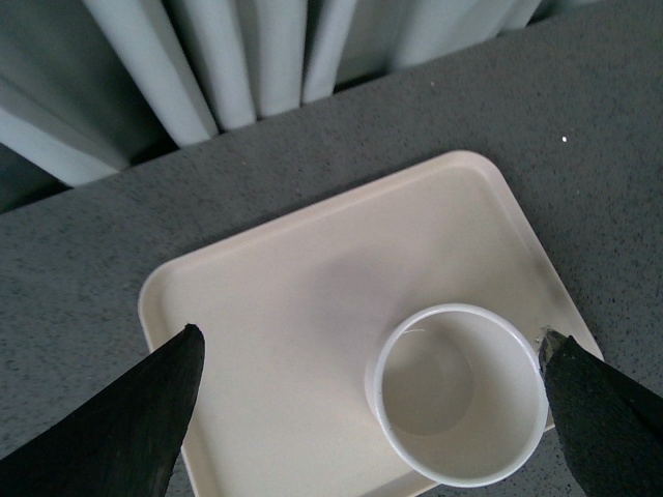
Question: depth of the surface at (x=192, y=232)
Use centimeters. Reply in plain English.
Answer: The estimated depth of the surface at (x=192, y=232) from the camera is 32.9 cm.

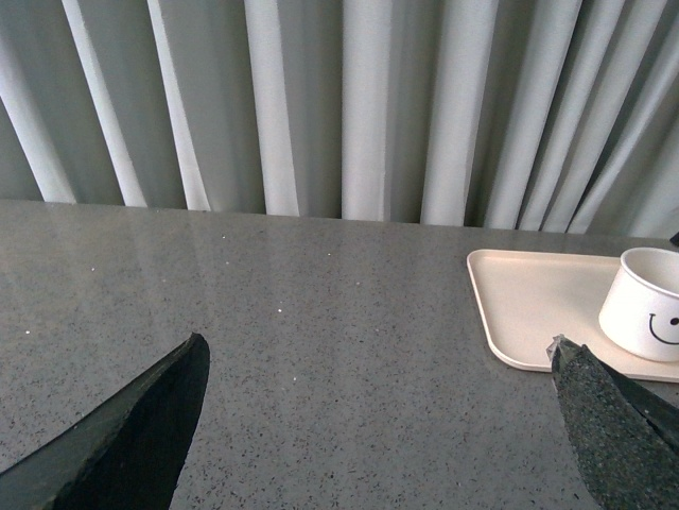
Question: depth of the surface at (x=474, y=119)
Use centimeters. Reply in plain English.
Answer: The estimated depth of the surface at (x=474, y=119) from the camera is 57.7 cm.

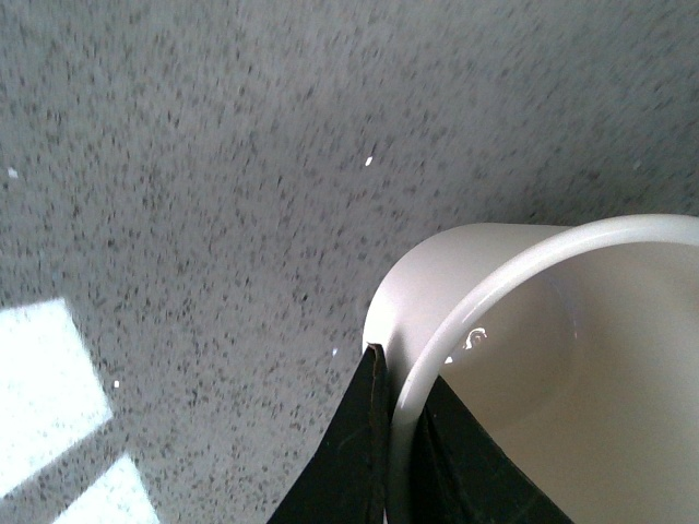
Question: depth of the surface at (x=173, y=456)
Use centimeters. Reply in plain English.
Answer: The estimated depth of the surface at (x=173, y=456) from the camera is 19.5 cm.

